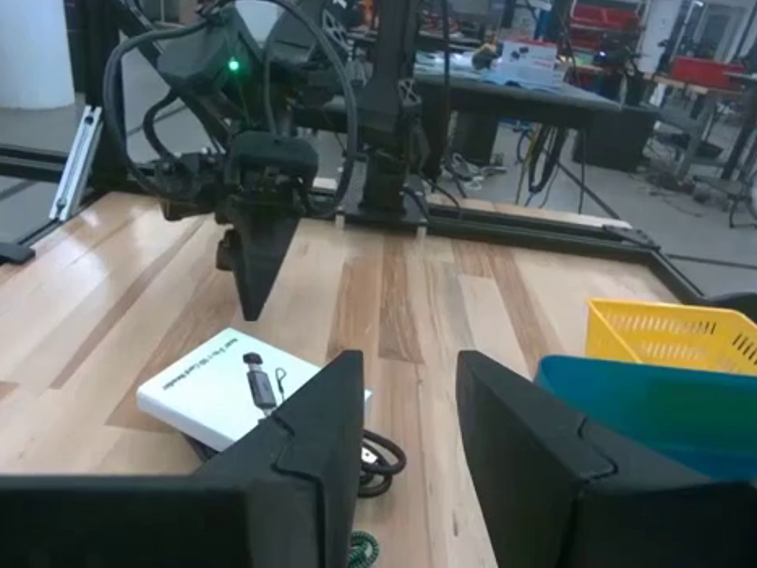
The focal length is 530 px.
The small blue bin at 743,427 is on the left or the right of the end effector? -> right
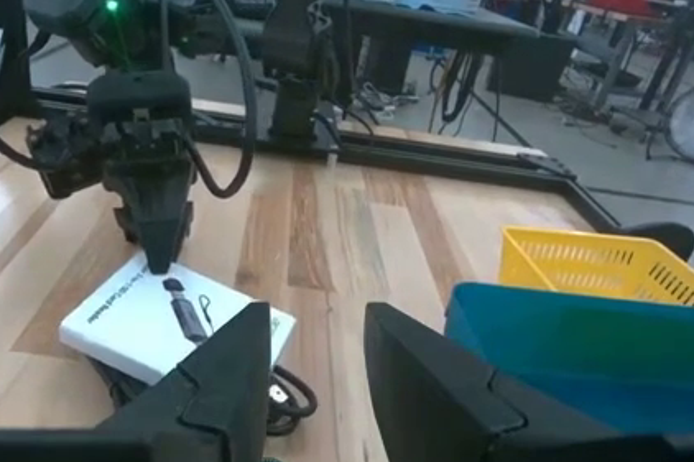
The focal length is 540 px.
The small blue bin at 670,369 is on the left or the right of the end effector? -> right
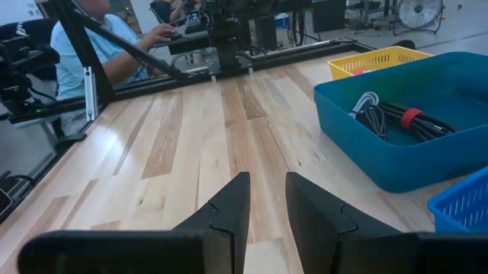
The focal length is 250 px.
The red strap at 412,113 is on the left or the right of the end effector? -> right
